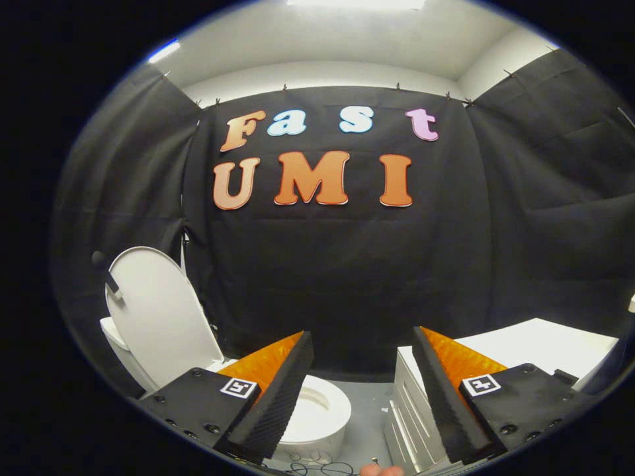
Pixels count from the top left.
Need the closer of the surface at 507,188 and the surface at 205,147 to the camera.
surface at 507,188
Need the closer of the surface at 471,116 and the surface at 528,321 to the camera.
surface at 528,321
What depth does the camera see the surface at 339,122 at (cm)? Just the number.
107.4
